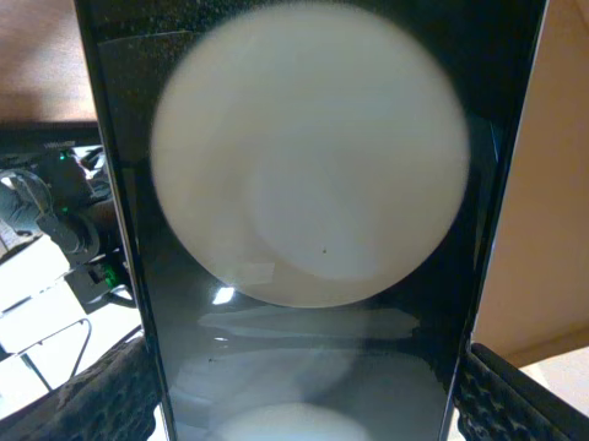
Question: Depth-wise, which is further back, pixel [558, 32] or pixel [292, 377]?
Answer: Looks like pixel [558, 32].

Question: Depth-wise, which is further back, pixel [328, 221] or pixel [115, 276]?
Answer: Looks like pixel [115, 276].

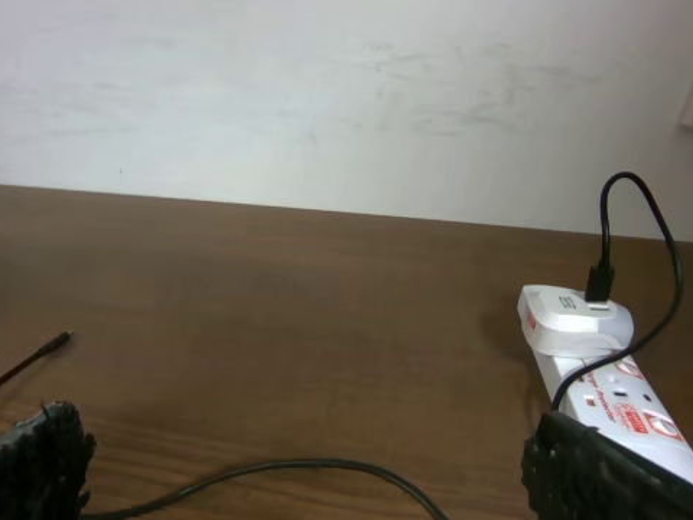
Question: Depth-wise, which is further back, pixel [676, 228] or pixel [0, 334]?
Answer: Looks like pixel [676, 228].

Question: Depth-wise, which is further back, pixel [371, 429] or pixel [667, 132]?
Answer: Looks like pixel [667, 132].

